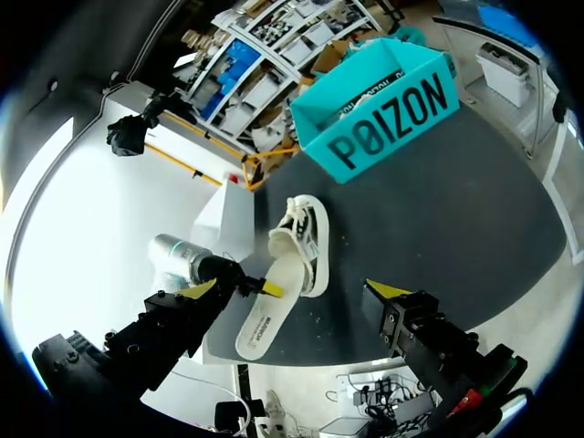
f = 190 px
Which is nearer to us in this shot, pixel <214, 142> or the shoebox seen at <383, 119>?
Of pixel <214, 142> and the shoebox seen at <383, 119>, the shallower in depth is the shoebox seen at <383, 119>.

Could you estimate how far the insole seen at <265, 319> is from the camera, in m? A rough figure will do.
The range from the camera to the insole seen at <265, 319> is 0.32 meters.

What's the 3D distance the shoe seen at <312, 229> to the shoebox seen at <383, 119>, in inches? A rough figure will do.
Between the shoe seen at <312, 229> and the shoebox seen at <383, 119>, the distance is 11 inches.

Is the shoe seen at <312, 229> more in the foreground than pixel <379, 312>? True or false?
false

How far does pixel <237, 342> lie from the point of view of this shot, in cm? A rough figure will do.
The distance from the camera to pixel <237, 342> is 29 centimeters.

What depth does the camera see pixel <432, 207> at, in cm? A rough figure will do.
The distance from the camera to pixel <432, 207> is 29 centimeters.

